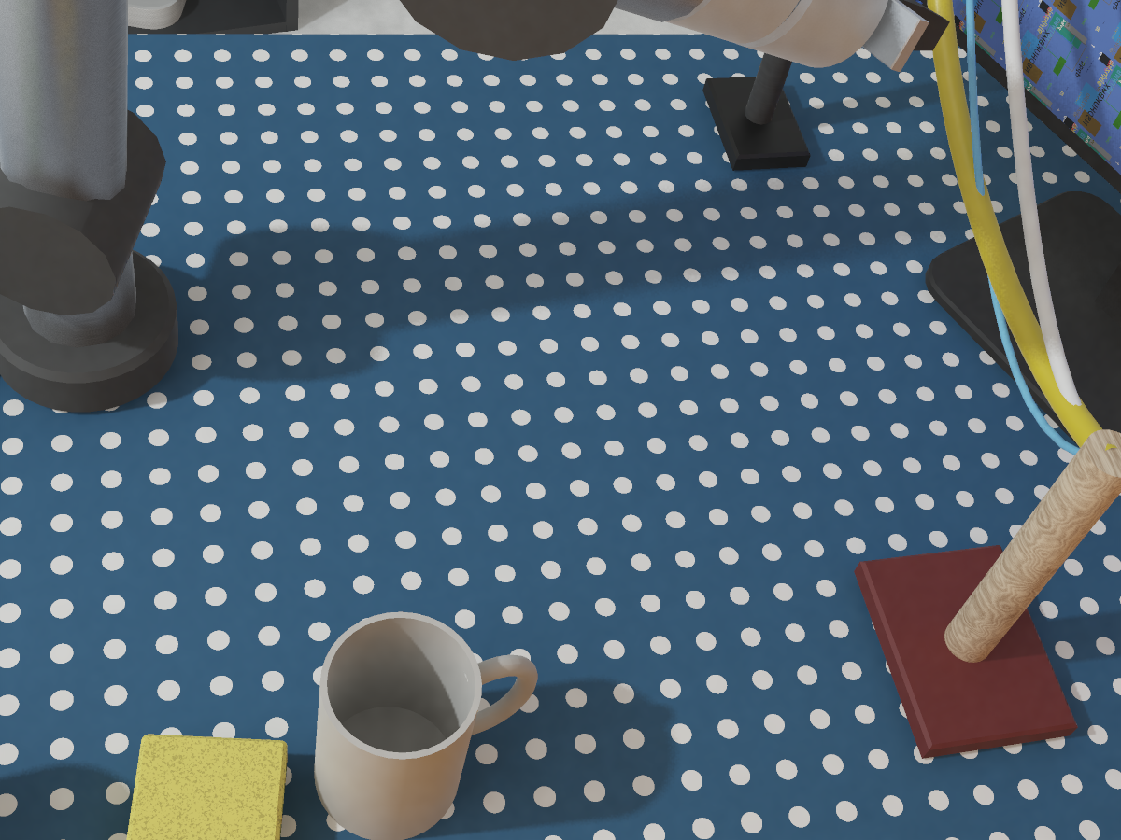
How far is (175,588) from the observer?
2.695 feet

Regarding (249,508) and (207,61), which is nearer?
(249,508)

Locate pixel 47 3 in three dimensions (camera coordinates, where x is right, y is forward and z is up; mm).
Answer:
(-217, 664, 176)

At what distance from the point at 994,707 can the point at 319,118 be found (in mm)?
561

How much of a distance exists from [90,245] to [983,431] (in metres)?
0.536

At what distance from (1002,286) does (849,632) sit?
0.696ft

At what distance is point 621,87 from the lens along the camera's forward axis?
1097 millimetres

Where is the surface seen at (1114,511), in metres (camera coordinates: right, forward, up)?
(0.334, 0.947, -0.055)

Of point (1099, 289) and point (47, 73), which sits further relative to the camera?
point (1099, 289)

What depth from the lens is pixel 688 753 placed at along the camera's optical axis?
812 mm

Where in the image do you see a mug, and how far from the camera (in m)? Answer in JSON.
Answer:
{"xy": [403, 709], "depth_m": 0.797}

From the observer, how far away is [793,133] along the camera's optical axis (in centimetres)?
107.5

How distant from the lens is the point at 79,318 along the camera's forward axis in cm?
83.9

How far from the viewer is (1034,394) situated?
98.2 cm

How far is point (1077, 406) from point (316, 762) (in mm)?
397

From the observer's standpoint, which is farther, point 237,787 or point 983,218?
point 983,218

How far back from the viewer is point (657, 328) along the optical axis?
975mm

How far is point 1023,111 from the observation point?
76.1cm
